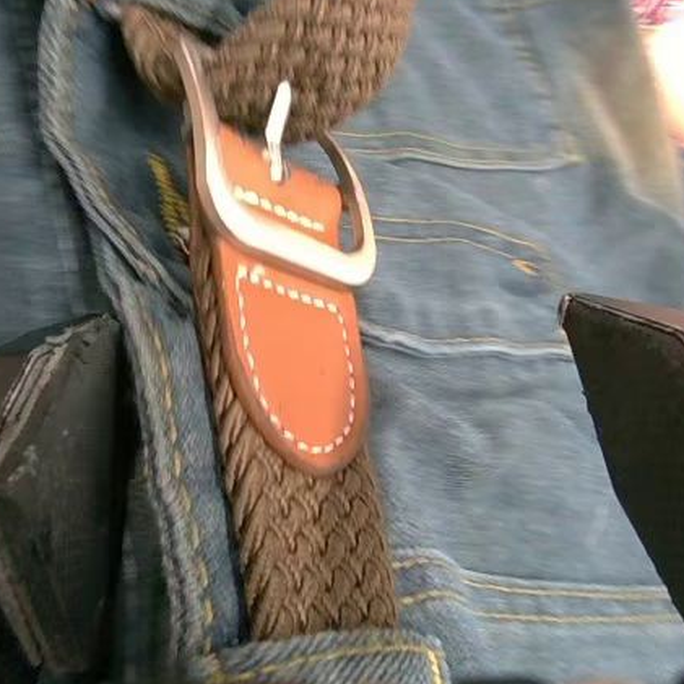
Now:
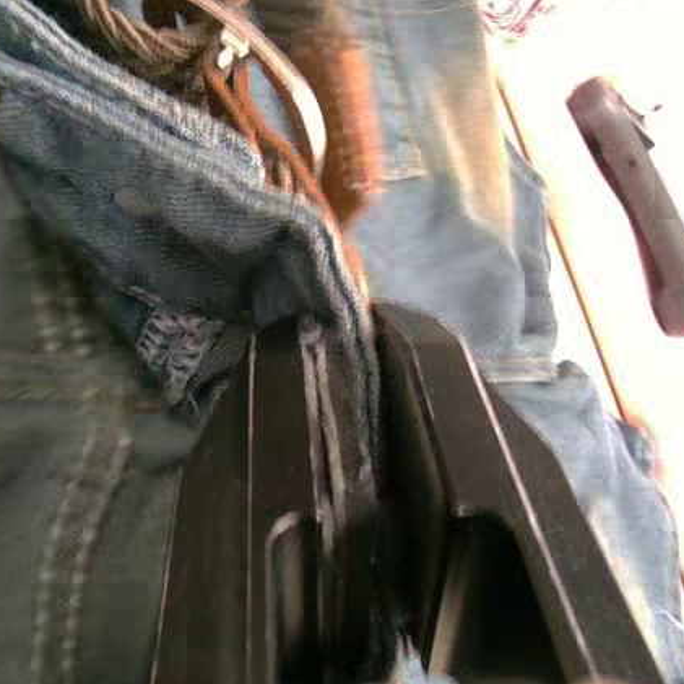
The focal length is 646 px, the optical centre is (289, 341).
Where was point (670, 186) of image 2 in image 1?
out of view
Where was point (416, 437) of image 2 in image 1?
on the gripper
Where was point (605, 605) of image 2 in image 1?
on the gripper
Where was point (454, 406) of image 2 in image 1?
on the gripper
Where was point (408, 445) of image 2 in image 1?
on the gripper
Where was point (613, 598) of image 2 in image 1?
on the gripper
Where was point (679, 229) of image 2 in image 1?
out of view
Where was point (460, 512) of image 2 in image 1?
on the gripper
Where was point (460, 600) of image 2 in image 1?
on the gripper
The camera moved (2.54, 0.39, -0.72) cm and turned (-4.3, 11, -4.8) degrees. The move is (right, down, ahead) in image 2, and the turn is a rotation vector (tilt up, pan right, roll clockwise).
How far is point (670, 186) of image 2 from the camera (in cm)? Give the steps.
Match in image 1: out of view, so can't triangulate
Depth: about 55.1 cm
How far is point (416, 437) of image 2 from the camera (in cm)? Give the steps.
Match in image 1: it moves with the camera, so can't triangulate
Depth: about 6.6 cm
